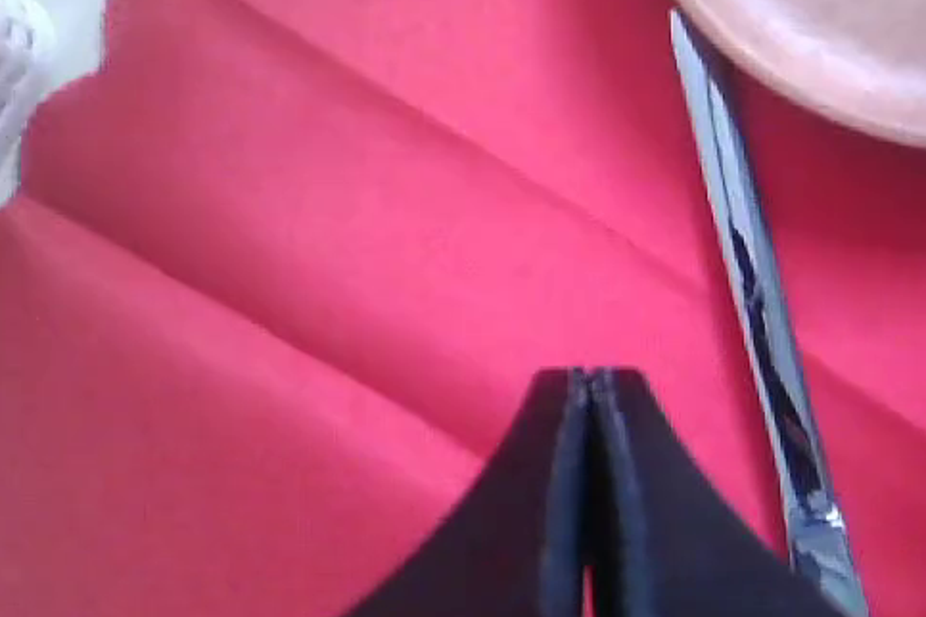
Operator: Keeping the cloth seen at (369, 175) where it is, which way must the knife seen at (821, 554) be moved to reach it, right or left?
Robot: left
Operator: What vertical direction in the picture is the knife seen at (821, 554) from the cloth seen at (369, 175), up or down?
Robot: down
